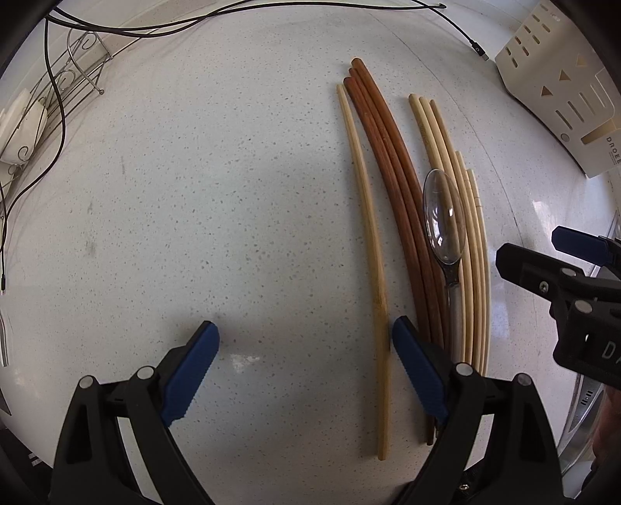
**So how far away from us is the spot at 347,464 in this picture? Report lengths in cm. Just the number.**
11.2

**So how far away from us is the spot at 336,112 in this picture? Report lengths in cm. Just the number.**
12.8

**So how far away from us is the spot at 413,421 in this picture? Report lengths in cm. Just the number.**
11.4

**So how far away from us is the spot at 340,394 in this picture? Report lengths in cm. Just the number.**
11.6

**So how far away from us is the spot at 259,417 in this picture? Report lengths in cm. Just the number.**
11.4

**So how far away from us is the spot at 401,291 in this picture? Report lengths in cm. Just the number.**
12.0

